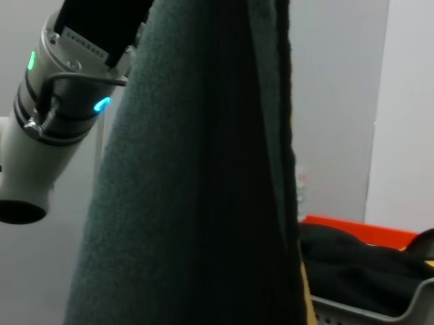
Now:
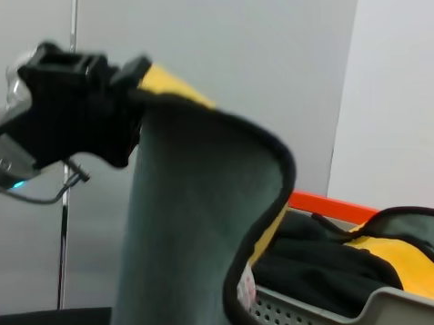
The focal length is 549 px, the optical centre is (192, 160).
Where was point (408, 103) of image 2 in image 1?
out of view
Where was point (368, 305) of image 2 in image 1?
[416, 298]
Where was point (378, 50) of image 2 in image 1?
[409, 74]
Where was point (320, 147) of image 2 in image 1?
[353, 176]
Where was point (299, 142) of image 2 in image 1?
[331, 170]
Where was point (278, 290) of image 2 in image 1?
[315, 293]
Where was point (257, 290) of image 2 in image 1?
hidden
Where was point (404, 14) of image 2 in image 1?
out of view
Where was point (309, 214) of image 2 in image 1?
hidden
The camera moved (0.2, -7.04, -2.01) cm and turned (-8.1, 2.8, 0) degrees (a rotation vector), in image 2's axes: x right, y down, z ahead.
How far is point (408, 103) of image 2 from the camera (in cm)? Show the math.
Match in image 1: out of view, so can't triangulate
Estimated depth ~ 71.0 cm
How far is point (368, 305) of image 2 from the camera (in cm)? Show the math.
Match in image 1: (416, 298)
Lens distortion: small
Corrected for the turn = (416, 298) rotated by (8.1, -2.8, 0) degrees = (380, 216)
Parallax in y = 216 - 305 = -89 px
Pixels from centre = 216 - 160 = 56 px
Depth = (focal length * move down - pixels from centre * move ahead) / parallax = (549 * (-7.04) - 56 * (-2.01)) / (-89) = (-3864.96 - (-112.56)) / (-89) = -3752.4 / (-89) = 42.2 cm
